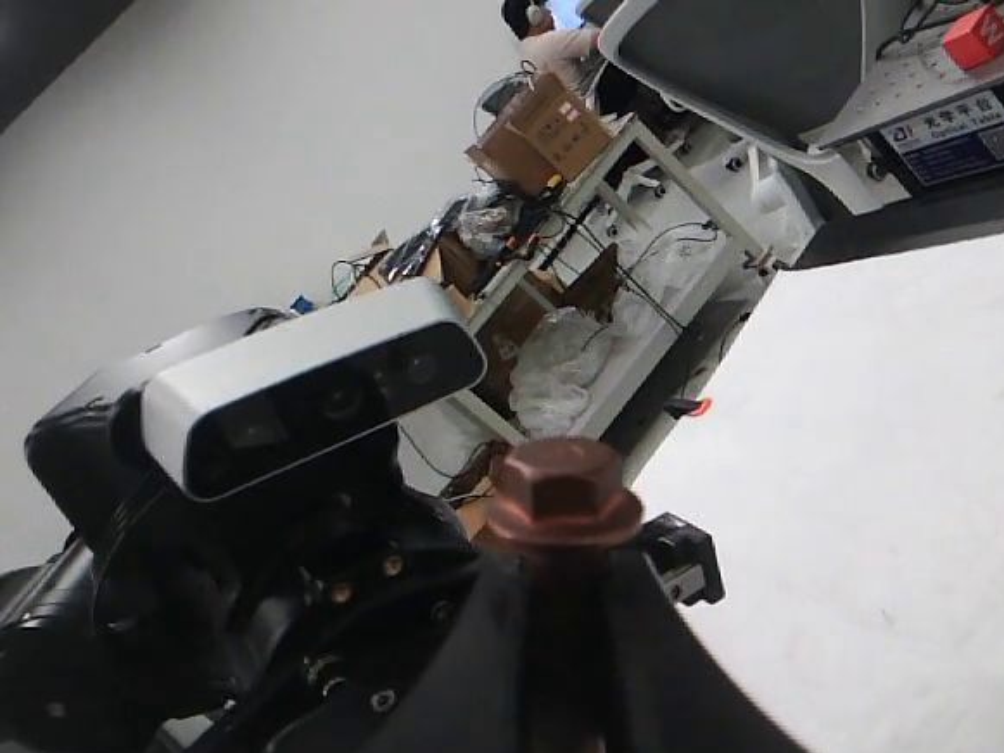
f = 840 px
Tell me whether the stiff copper-coloured flange bolt near (562,508) needs to go down or up in the image to reach the cardboard box near (546,133). up
Is the cardboard box near (546,133) narrow enough for the fingers, given they open to 500 mm? yes
would the cardboard box near (546,133) travel farther from the camera or closer to it on its way to the stiff copper-coloured flange bolt near (562,508)? closer
